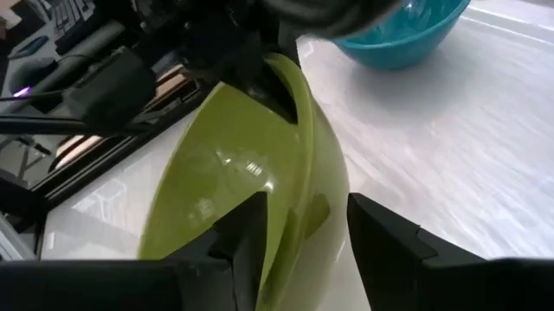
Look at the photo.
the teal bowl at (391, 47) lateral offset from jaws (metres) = right 0.117
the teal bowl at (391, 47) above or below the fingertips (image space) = above
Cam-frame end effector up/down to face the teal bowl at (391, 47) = up
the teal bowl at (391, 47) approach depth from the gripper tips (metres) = 0.240
